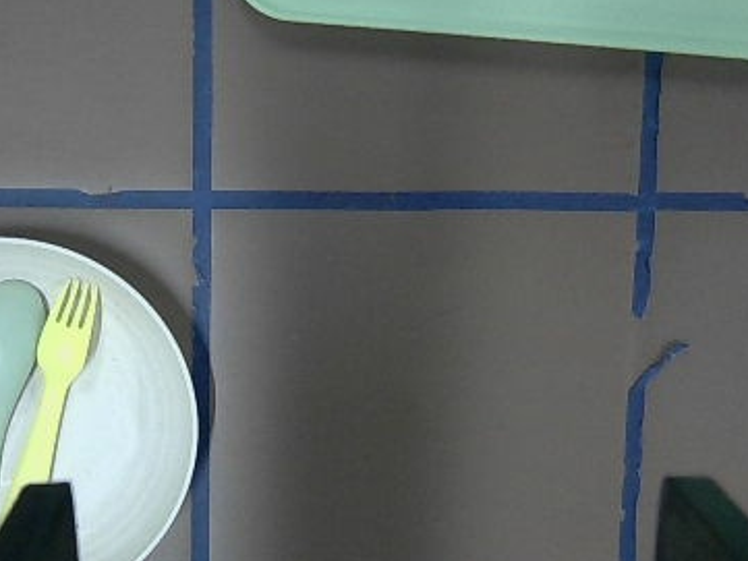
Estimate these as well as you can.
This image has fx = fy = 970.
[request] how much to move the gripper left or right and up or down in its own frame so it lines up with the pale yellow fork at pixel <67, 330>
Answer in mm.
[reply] Go 134 millimetres left and 60 millimetres down.
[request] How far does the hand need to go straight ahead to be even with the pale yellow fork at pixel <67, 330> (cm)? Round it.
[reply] 33 centimetres or so.
